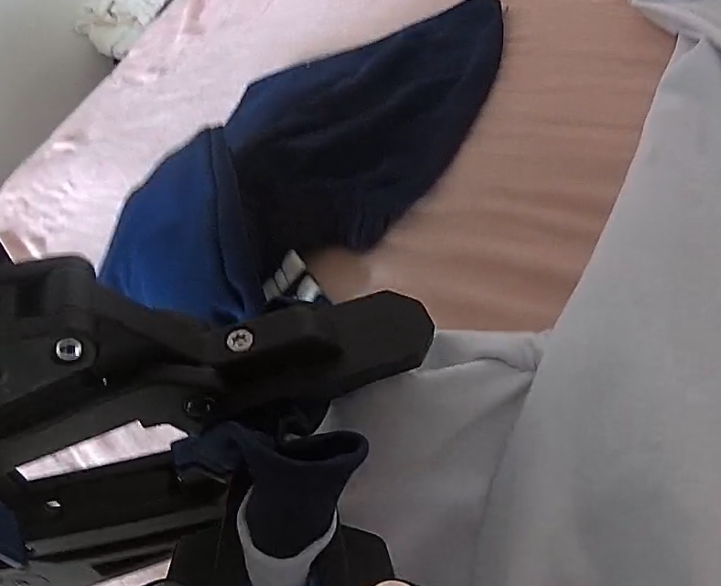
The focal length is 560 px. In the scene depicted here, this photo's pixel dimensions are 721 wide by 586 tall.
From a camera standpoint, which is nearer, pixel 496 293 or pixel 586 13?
pixel 496 293

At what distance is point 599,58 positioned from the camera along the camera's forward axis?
0.840 ft

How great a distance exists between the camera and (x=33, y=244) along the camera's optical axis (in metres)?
0.504

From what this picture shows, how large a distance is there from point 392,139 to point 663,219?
0.453 ft

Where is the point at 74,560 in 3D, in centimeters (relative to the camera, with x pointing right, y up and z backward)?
(-7.2, -6.8, -11.9)

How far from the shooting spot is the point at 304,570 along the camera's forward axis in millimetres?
86

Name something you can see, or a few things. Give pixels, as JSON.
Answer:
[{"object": "navy band", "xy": [306, 480]}]

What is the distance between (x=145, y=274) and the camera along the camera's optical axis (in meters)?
0.256

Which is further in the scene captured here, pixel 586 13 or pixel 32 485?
pixel 586 13

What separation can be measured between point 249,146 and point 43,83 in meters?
1.771

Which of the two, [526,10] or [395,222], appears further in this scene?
[526,10]

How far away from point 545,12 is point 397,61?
3.95 inches

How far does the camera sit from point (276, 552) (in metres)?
0.084

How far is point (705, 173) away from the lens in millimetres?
173

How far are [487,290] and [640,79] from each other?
0.446 ft

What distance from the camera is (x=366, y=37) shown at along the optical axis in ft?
1.310

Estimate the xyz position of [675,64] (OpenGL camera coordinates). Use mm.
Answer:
(145, 104, -212)

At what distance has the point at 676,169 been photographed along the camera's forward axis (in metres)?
0.180
